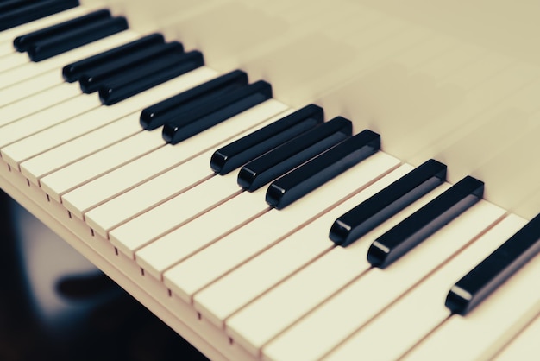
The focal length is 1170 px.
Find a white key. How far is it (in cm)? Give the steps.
Position in the image: (268, 228)
Edges: (170, 280), (398, 161)
Size in the image = sqrt((398 - 170)**2 + (280 - 161)**2) = 257 px
True size ~ 14.2 cm
Distance = focal length * true size / size in the image = 1170 * 14.2 / 257 = 64.6 cm
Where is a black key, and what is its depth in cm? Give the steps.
Position in the image: (387, 202)
Edges: (331, 239), (444, 165)
Size in the image = sqrt((444 - 331)**2 + (239 - 165)**2) = 135 px
True size ~ 7.5 cm
Distance = focal length * true size / size in the image = 1170 * 7.5 / 135 = 65.0 cm
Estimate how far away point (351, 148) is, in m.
0.70
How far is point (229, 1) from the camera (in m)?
0.76
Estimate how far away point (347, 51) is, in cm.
69.7
